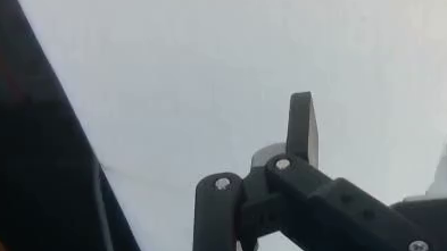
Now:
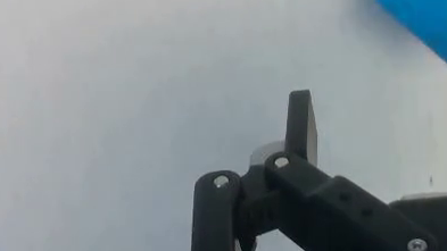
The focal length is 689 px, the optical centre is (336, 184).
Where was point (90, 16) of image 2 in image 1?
out of view
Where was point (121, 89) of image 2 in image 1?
out of view
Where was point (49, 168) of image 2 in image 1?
out of view
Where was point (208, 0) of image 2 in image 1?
out of view
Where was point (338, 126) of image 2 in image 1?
out of view
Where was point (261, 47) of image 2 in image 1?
out of view
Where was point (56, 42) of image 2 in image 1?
out of view
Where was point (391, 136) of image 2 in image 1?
out of view
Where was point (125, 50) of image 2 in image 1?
out of view
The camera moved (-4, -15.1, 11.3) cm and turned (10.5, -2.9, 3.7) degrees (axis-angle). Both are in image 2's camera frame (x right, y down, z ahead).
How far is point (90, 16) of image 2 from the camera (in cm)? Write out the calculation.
Same point in image 1: out of view, so can't triangulate
Depth ≈ 36.7 cm
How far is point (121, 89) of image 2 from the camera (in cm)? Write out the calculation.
Same point in image 1: out of view, so can't triangulate
Depth ≈ 39.1 cm
